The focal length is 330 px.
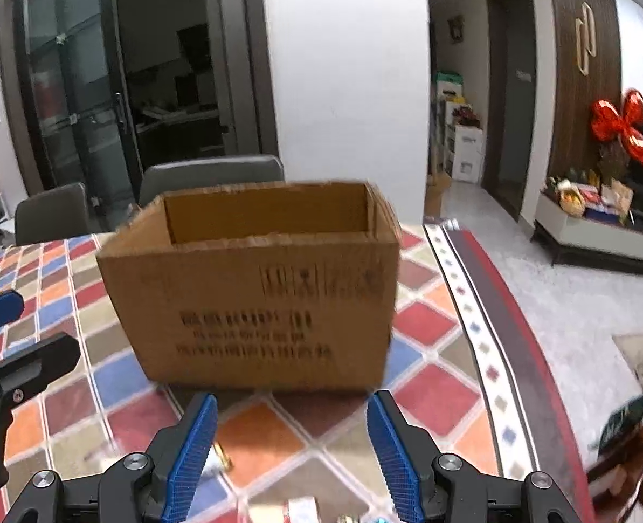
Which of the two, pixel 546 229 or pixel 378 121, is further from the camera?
pixel 546 229

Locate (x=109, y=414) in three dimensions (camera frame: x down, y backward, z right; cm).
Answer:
(14.5, -25.3, -20.8)

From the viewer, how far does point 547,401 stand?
0.249 meters

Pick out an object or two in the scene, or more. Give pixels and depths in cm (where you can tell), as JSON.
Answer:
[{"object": "clear packet", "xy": [282, 521]}, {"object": "box", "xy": [255, 303], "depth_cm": 22.9}]

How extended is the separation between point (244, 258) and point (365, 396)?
0.547 ft

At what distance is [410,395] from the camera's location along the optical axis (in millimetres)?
278

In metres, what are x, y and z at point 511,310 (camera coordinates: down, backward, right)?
(0.053, -0.368, 0.240)

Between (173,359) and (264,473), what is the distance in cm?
12.7

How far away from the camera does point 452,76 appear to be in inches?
125.84

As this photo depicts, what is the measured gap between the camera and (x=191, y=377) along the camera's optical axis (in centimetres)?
27.4

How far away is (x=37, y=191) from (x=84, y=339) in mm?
1824

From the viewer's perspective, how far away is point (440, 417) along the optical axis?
0.255 meters

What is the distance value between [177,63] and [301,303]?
3737 millimetres

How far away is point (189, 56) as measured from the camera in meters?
2.839

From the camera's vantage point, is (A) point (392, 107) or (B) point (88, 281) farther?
(A) point (392, 107)

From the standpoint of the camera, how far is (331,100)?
3.806 ft

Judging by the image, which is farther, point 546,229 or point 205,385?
point 546,229

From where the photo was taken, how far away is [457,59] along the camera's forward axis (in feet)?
10.438
